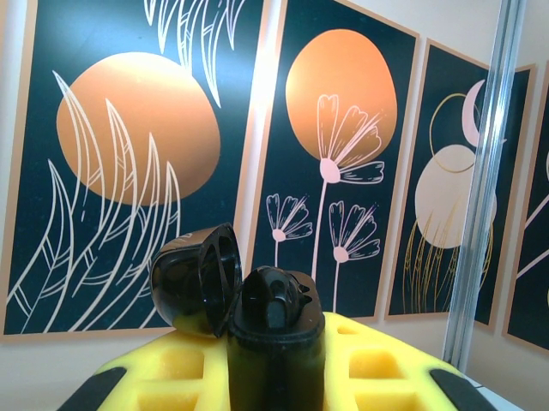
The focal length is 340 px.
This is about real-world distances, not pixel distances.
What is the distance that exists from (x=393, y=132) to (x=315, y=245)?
29.5cm

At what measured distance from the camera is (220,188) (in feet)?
1.862

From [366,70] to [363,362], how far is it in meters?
0.691

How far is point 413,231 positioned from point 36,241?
0.718 meters

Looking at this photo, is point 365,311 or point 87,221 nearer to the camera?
point 87,221

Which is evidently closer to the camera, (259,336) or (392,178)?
(259,336)

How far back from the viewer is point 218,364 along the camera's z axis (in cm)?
6.6

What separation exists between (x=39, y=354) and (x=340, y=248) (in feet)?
1.740

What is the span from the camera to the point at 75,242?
48.4 centimetres

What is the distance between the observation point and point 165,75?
51.4cm

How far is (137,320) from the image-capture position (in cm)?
53.1

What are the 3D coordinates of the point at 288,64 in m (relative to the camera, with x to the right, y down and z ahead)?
(0.028, -0.252, 0.597)

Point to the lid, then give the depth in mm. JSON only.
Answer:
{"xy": [196, 279], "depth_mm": 67}

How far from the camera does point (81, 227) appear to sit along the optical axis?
0.486m

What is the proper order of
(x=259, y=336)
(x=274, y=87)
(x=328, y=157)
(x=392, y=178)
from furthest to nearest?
(x=392, y=178) → (x=328, y=157) → (x=274, y=87) → (x=259, y=336)

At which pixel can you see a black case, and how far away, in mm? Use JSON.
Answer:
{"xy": [274, 330], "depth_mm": 64}

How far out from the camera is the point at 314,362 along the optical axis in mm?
63

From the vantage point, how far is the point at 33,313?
0.470 m

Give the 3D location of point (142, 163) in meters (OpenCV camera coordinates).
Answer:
(-0.197, -0.066, 0.512)
